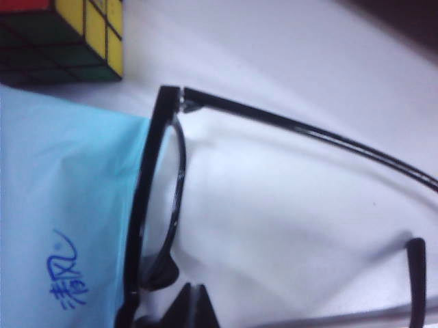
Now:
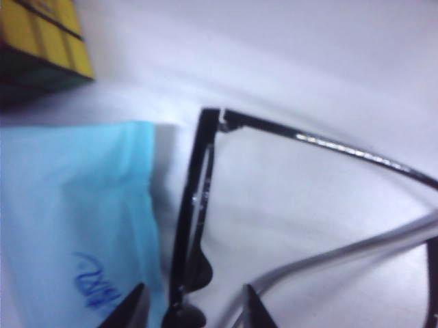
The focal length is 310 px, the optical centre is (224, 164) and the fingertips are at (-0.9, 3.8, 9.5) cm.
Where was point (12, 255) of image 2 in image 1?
out of view
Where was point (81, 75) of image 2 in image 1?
[111, 68]
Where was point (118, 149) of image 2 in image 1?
[127, 142]
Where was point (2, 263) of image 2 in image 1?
out of view
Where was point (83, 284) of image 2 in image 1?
[53, 267]
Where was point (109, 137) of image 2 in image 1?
[119, 125]
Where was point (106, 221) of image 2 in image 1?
[95, 209]
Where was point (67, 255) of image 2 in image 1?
[46, 229]
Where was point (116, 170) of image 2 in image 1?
[121, 161]
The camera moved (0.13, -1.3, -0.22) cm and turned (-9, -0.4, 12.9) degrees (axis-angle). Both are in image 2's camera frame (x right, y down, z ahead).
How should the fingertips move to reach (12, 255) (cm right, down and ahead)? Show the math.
Same point in image 1: out of view, so can't triangulate
Depth: about 11.2 cm
Right of the camera = (x - centre x) * depth / focal length = (12 - 224) * 11.2 / 310 = -7.7 cm
Down from the camera = (y - centre y) * depth / focal length = (255 - 164) * 11.2 / 310 = 3.3 cm
From the fingertips = (right, down, depth) - fingertips = (-7.7, 3.3, 11.2) - (-0.9, 3.8, 9.5) = (-6.8, -0.5, 1.7) cm
Between the fingers? no
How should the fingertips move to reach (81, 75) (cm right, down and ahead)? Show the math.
Same point in image 1: (111, 68)
Lens distortion: small
Corrected for the turn = (111, 68) rotated by (9, 0.4, -12.9) degrees = (82, 42)
Disparity in y = 42 - 75 = -33 px
Pixels from centre = 42 - 164 = -122 px
Depth = (focal length * move down - pixels from centre * move ahead) / disparity = (310 * (-1.3) - (-122) * (-0.22)) / (-33) = (-403 - 26.84) / (-33) = -429.84 / (-33) = 13.0 cm
Right of the camera = (x - centre x) * depth / focal length = (81 - 224) * 13.0 / 310 = -6.0 cm
Down from the camera = (y - centre y) * depth / focal length = (75 - 164) * 13.0 / 310 = -3.7 cm
From the fingertips = (right, down, depth) - fingertips = (-6.0, -3.7, 13.0) - (-0.9, 3.8, 9.5) = (-5.1, -7.5, 3.5) cm
Between the fingers? no
